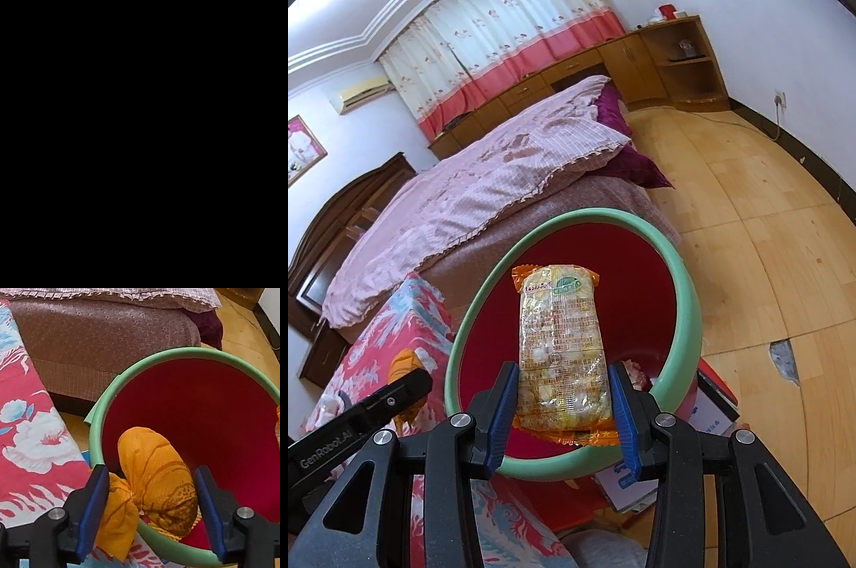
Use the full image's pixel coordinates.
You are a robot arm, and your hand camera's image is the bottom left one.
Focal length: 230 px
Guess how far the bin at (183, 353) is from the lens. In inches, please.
10.3
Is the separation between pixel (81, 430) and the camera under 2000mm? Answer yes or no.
Yes.
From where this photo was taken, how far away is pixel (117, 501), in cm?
10.0
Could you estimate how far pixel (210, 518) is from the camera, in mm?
80
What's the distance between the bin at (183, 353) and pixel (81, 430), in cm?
55.7
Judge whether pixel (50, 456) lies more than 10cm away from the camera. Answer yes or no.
Yes.
